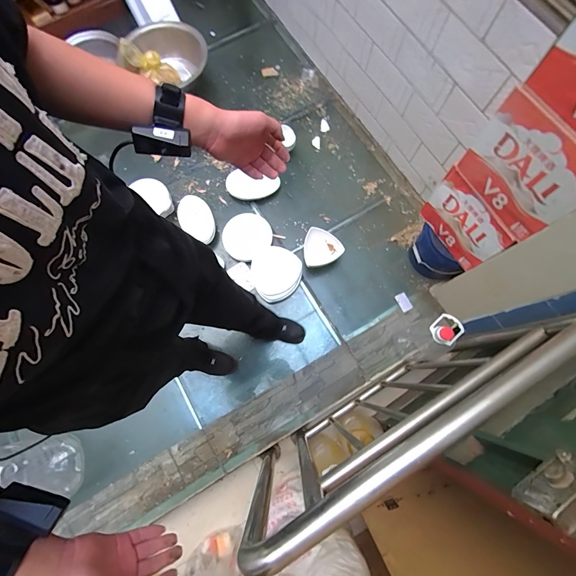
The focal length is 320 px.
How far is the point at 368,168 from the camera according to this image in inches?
63.68

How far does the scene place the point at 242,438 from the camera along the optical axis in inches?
50.98

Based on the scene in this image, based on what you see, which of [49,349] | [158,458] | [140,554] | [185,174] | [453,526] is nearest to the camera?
[49,349]

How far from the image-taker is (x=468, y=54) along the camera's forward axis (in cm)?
100.8

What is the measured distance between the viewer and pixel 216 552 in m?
1.219

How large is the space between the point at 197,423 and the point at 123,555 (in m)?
0.942

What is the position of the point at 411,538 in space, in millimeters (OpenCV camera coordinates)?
(415, 844, 1068)

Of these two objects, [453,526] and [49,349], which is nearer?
[49,349]

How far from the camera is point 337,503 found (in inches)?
21.91

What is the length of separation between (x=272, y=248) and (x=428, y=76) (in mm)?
896

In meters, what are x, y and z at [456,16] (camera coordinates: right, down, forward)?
(0.523, -0.845, 0.985)

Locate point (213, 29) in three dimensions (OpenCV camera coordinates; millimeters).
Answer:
(-444, -1548, 1896)

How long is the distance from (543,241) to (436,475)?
93.3 centimetres

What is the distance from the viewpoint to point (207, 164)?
1640mm

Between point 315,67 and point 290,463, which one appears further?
point 315,67

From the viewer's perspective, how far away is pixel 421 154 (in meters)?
1.439

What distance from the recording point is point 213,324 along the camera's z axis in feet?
2.744

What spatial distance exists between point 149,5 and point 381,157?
4.959 ft

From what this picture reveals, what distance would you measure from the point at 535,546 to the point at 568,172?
104.5 centimetres

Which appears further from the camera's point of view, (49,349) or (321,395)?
(321,395)

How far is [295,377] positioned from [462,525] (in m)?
0.752

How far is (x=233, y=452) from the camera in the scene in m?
1.280

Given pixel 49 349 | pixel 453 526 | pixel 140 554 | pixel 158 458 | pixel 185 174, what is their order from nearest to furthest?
1. pixel 49 349
2. pixel 140 554
3. pixel 453 526
4. pixel 158 458
5. pixel 185 174
